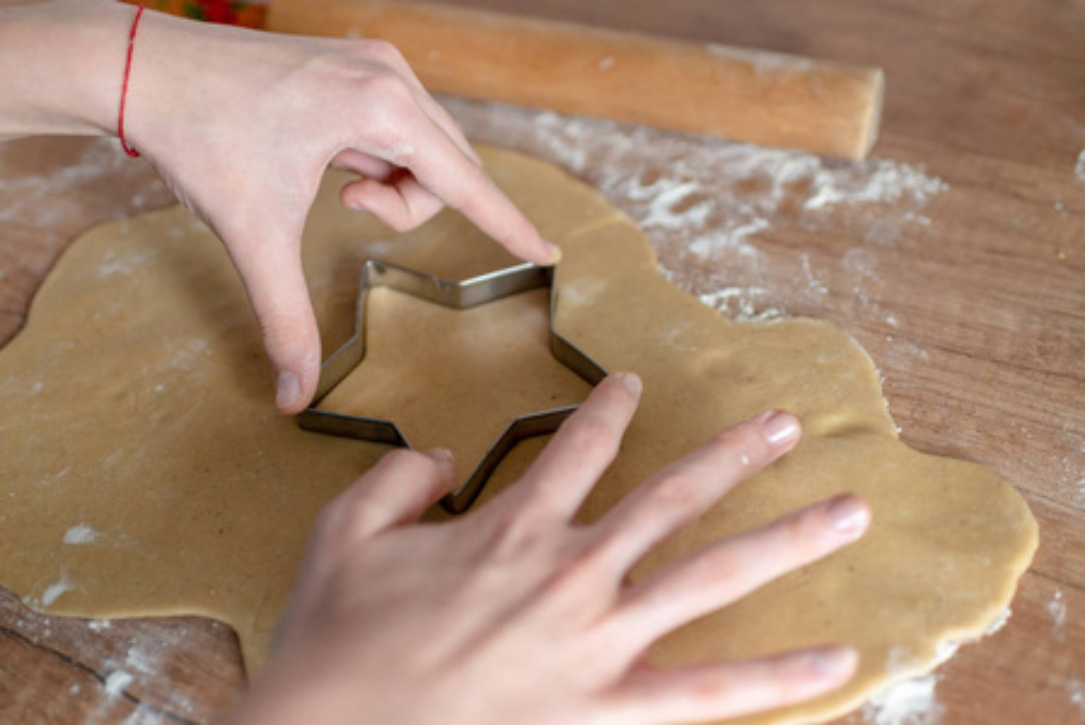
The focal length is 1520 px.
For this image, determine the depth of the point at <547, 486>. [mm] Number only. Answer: 375
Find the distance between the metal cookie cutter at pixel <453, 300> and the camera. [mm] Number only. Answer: 480
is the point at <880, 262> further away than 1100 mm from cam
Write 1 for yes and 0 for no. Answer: 0
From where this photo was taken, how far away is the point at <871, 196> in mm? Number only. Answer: 513
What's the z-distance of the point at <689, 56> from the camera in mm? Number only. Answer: 537
